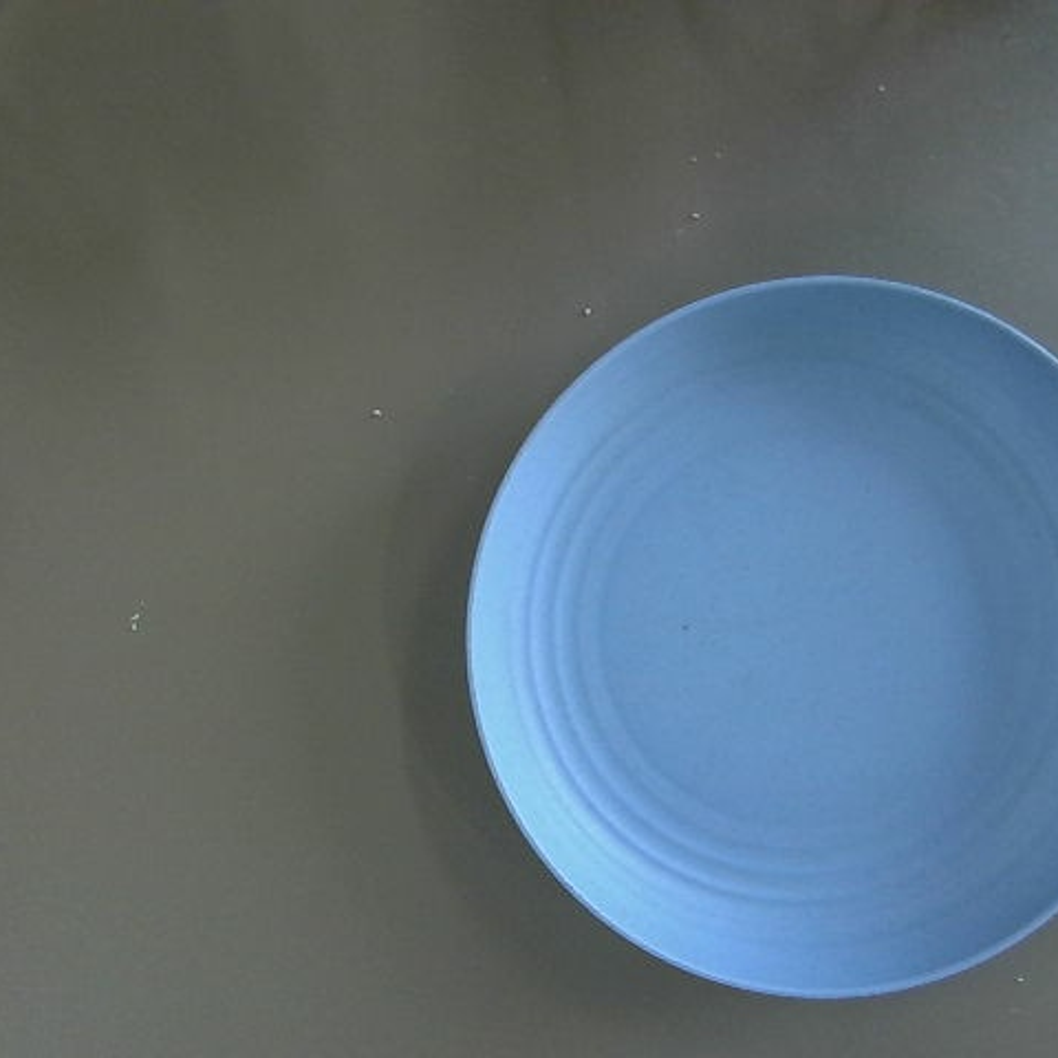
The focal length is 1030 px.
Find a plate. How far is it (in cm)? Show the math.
Location: (814, 585)
Opposite edges: (811, 278), (811, 995)
Apparent size = 995 - 278 = 717 px
True size ≈ 22.5 cm
Distance from the camera = focal length × true size / apparent size = 1030 × 22.5 / 717 = 32.3 cm
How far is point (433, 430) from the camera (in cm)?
34.5
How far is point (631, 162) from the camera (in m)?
0.35
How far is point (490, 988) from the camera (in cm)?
34.3
